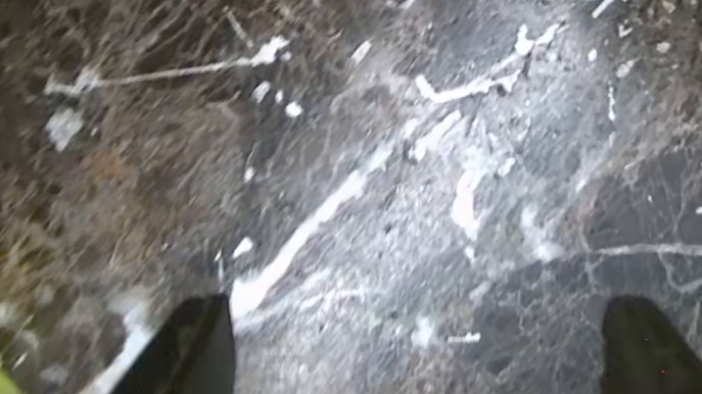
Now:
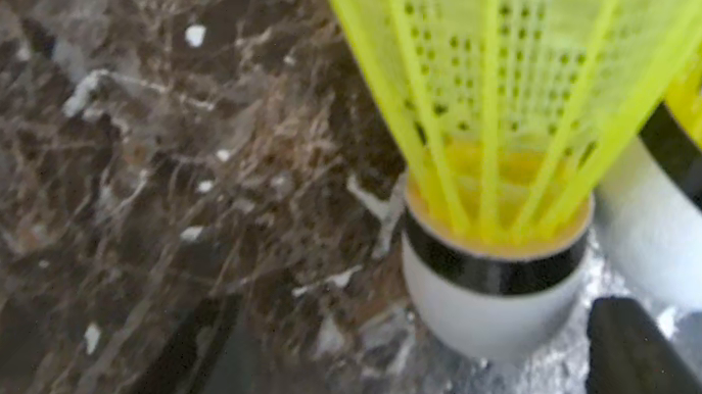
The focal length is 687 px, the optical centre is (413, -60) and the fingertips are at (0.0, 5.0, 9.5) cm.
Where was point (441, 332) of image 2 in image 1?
out of view
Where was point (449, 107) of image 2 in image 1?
out of view
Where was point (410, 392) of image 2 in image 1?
[408, 22]
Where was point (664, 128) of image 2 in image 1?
out of view
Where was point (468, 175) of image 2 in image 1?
out of view
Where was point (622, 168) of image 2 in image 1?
out of view
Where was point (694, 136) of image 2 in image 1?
out of view
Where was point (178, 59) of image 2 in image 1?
out of view
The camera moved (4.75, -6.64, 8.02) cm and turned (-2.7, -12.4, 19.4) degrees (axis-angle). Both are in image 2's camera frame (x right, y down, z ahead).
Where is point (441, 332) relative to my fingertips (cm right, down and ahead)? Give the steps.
Match in image 1: out of view, so can't triangulate
Estimated depth ≈ 9.5 cm
Right of the camera ≈ 0.4 cm
Down from the camera ≈ 5.1 cm
Offset = (right, down, depth) - fingertips = (0.4, 5.1, 9.5) - (0.0, 5.0, 9.5) = (0.4, 0.1, 0.0) cm
Would the fingertips close on that exact spot? yes
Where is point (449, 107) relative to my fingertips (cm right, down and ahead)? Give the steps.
Match in image 1: out of view, so can't triangulate
Estimated depth ≈ 7.5 cm
Right of the camera = (x - centre x) · depth / focal length = (449 - 413) · 7.5 / 687 = 0.4 cm
Down from the camera = (y - centre y) · depth / focal length = (107 - (-60)) · 7.5 / 687 = 1.8 cm
Offset = (right, down, depth) - fingertips = (0.4, 1.8, 7.5) - (0.0, 5.0, 9.5) = (0.4, -3.2, -2.0) cm
Would the fingertips close on that exact spot? no
